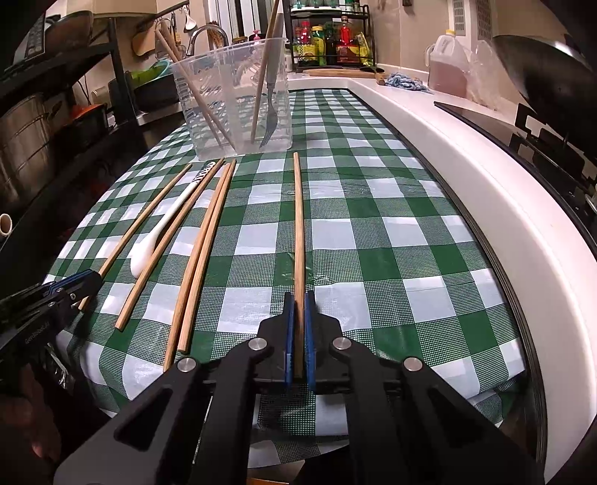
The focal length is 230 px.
what's the real distance the spot at pixel [483, 345] to the spot at pixel [117, 293]
Going straight from the spot at pixel [483, 345] to the spot at pixel [117, 293] covers 26.7 cm.
what's the real distance the spot at pixel [394, 280] to the spot at pixel [156, 163]
Going straight from the spot at pixel [394, 280] to the spot at pixel [156, 163] covers 39.7 cm.
what's the real distance the spot at pixel [155, 400] to the spot at pixel [319, 432]
Going straight from the spot at pixel [155, 400] to the spot at pixel [319, 432] covers 7.4 cm.
Could you check which is nearer to the camera, the spot at pixel [394, 280] or the spot at pixel [155, 400]?
Depth-wise, of the spot at pixel [394, 280] and the spot at pixel [155, 400], the nearer is the spot at pixel [155, 400].
What is the distance between the camera and the spot at pixel [156, 163]?
The spot at pixel [156, 163] lies at roughly 32.6 cm from the camera.
What's the camera depth reading for the spot at pixel [483, 345]?
The spot at pixel [483, 345] lies at roughly 9.4 cm from the camera.
Quick one: depth of the spot at pixel [359, 330]?
The scene depth at the spot at pixel [359, 330] is 11.6 cm.
Given 4 cm, is the spot at pixel [319, 432] nearer the camera than that? Reply YES or NO.
NO
